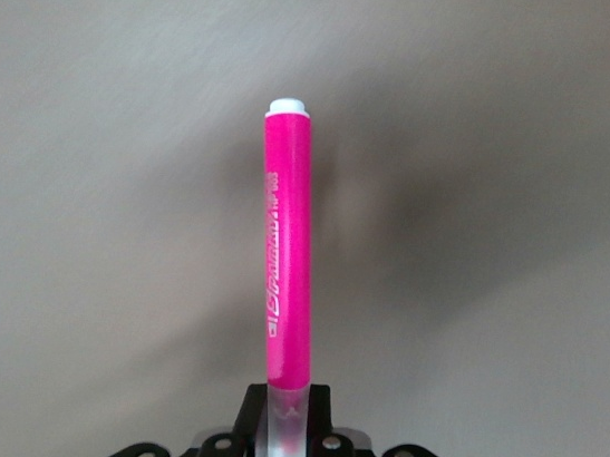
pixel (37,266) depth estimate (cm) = 18.2
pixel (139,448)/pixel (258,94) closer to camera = pixel (139,448)
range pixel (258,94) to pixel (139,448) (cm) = 12.5
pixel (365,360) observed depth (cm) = 20.4
